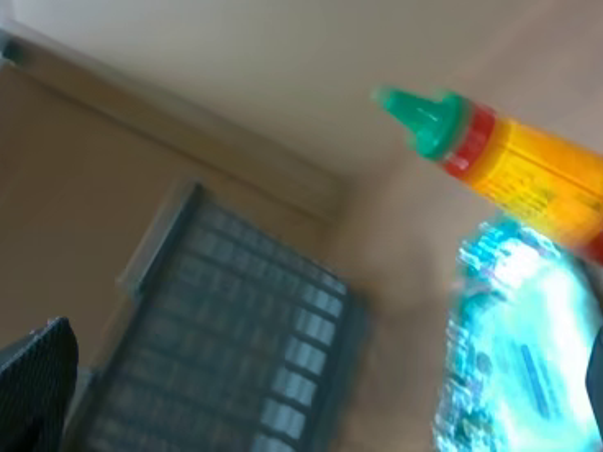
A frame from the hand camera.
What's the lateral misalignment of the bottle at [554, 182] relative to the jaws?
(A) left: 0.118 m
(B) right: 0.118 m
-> B
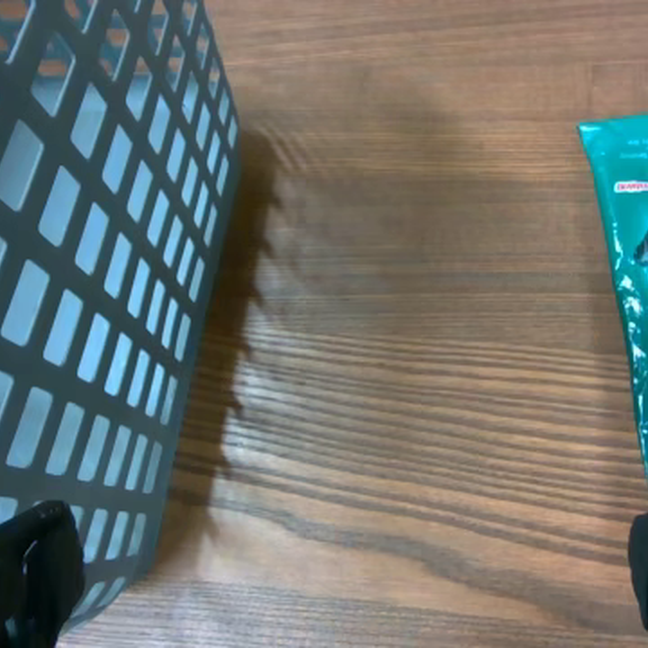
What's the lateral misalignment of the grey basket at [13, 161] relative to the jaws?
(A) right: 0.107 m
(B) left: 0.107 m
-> B
